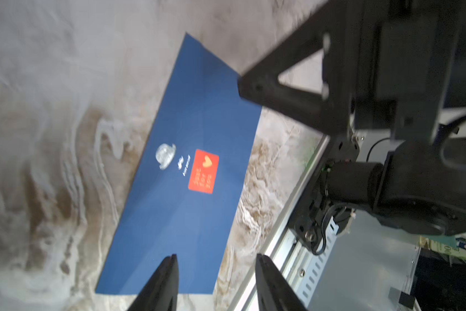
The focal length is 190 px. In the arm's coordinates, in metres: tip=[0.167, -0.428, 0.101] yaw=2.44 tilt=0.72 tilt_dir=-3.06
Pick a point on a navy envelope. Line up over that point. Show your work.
Navy envelope: at (177, 220)
Where the gripper would land: (167, 221)
Gap right in the image ≈ 0.010 m
Gap up in the image ≈ -0.001 m
Image right, in the arm's axes = (cos(yaw), sin(yaw)) = (cos(2.44), sin(2.44)) = (-0.764, 0.645)
Image up, in the arm's axes = (-sin(yaw), cos(yaw)) = (-0.645, -0.764)
Move = gap right · image right + gap up · image up = 0.010 · (-0.764, 0.645) + (-0.001) · (-0.645, -0.764) = (-0.007, 0.007) m
New position = tip + move = (0.167, -0.428) + (-0.007, 0.007) = (0.160, -0.421) m
Distance to move = √((-0.007)² + 0.007²) = 0.010 m
Lined up to begin with (within 0.02 m)? 0.010 < 0.02, so yes
